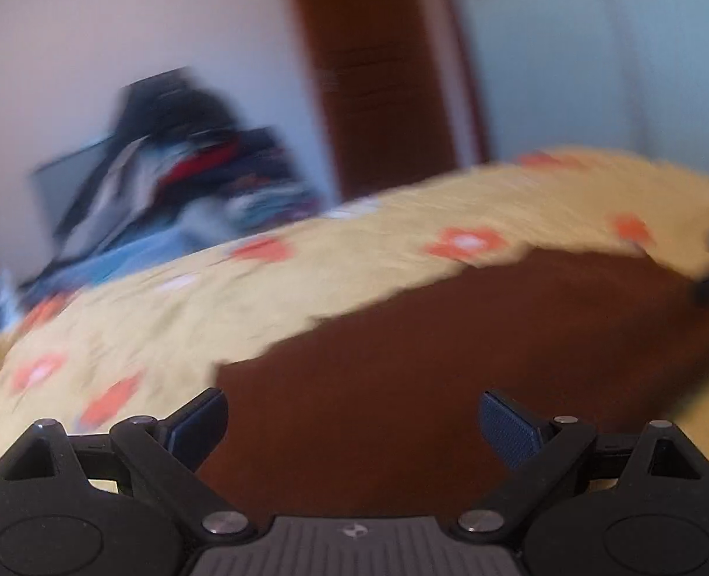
Camera distance of point [56, 183]?
(a) 2.09 m (b) 3.53 m
Answer: a
Q: distance between point [602, 532] and point [131, 133]?
(a) 1.26 m (b) 2.19 m
Answer: b
Say which is nearer to the lens: point [274, 197] or point [131, 133].
(a) point [274, 197] (b) point [131, 133]
Answer: b
What's the depth of point [602, 532] in this frame?
(a) 0.05 m (b) 0.24 m (c) 0.52 m (d) 0.11 m
Answer: a
Between point [510, 174] and point [136, 444], what's closest to the camera?
(a) point [510, 174] (b) point [136, 444]
Answer: b
